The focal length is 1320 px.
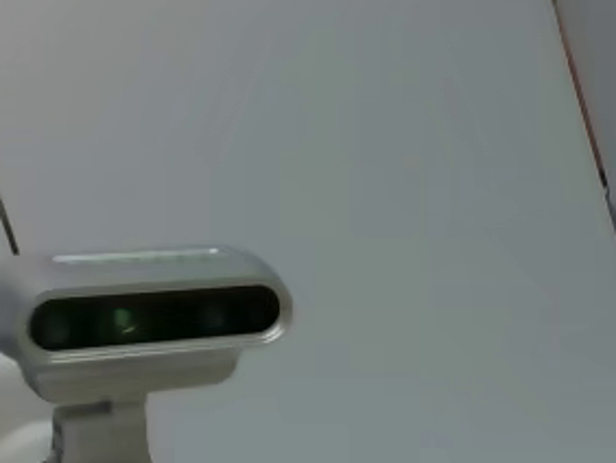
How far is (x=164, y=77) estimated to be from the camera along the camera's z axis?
892mm

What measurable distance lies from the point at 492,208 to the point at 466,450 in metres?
0.174

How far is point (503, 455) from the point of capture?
0.928 metres

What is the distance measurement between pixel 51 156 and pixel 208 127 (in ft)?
0.336

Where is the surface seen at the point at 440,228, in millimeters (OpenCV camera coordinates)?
(93, -3, 927)

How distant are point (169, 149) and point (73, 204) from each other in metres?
0.071

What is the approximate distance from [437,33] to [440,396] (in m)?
0.256

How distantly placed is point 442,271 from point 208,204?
0.557 feet

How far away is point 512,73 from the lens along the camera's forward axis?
94.6cm

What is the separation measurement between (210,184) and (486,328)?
0.716ft

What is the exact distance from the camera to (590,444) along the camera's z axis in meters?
0.942

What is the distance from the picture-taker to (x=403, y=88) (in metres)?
0.927

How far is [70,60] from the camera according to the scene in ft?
2.885

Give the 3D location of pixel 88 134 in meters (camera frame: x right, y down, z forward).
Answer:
(-0.141, -0.063, 0.879)

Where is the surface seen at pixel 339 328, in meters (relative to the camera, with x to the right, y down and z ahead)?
(0.021, 0.067, 0.908)

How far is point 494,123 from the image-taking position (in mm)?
941

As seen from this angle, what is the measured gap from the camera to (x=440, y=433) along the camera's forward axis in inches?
36.18

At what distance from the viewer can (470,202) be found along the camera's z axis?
0.933 meters
